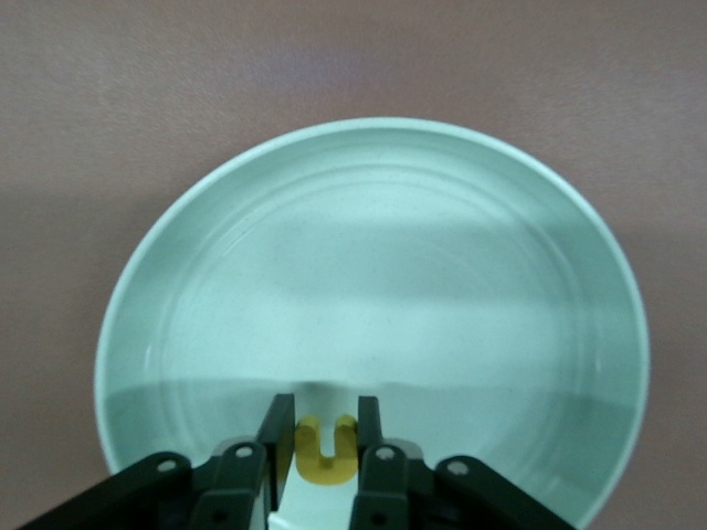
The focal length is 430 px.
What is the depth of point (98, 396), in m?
0.14
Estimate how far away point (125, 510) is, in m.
0.09
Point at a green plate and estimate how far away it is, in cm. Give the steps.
Position in the image: (405, 262)
Edge pixels: (121, 278), (646, 340)
Span in pixels = sqrt((646 - 121)^2 + (340 - 278)^2) = 529 px
True span ≈ 18.3 cm
Depth = focal length * true span / span in pixels = 430 * 18.3 / 529 = 14.9 cm
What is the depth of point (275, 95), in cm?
15.4
